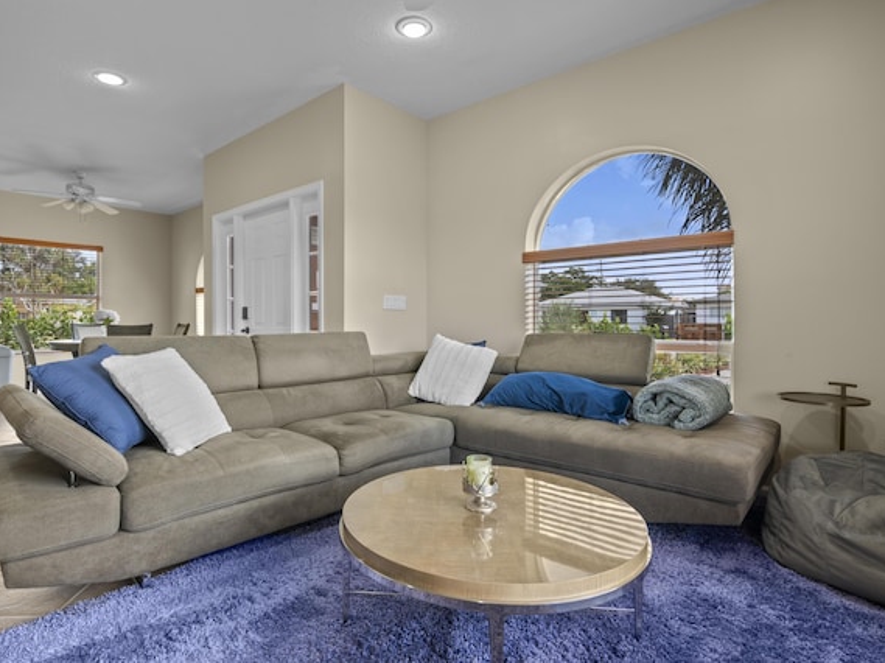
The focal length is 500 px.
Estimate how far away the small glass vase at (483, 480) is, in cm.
160.1
